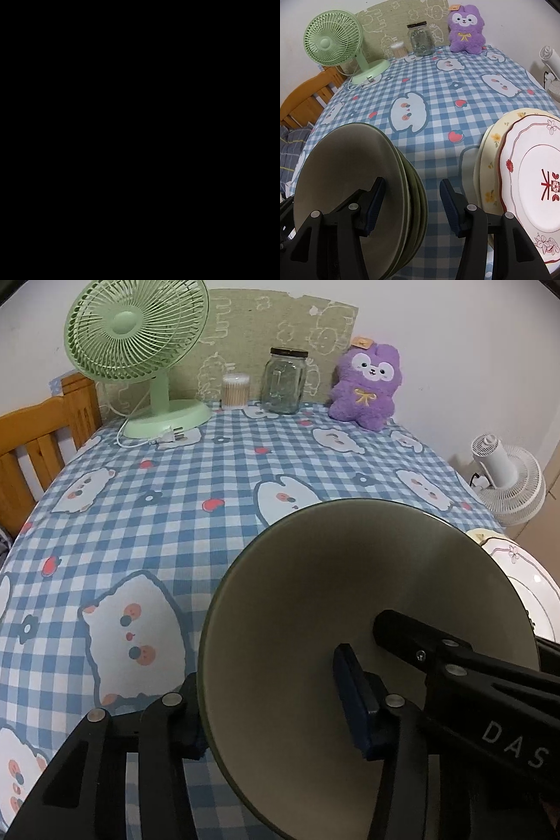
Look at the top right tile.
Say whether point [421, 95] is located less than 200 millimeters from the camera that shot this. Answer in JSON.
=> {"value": false}
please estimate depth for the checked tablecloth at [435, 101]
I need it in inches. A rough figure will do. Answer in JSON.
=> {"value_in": 10}
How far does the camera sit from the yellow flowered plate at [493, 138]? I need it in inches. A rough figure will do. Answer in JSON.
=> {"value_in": 5}
